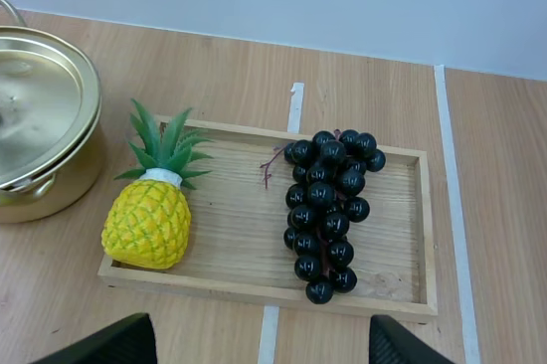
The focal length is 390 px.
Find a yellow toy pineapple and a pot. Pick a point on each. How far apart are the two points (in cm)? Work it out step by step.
Yellow toy pineapple: pixel (147, 225), depth ≈ 26.5 cm
Pot: pixel (43, 100), depth ≈ 29.6 cm
Difference in the image plane ≈ 13.5 cm
Depth difference = 29.6 - 26.5 = 3.1 cm
Straight-line distance = √(difference in the image plane² + depth difference²) = √(13.5² + 3.1²) = 13.9 cm
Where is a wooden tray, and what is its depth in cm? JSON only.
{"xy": [238, 260], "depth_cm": 32.0}
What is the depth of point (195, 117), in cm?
39.3
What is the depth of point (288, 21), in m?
0.43
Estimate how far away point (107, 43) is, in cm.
42.8
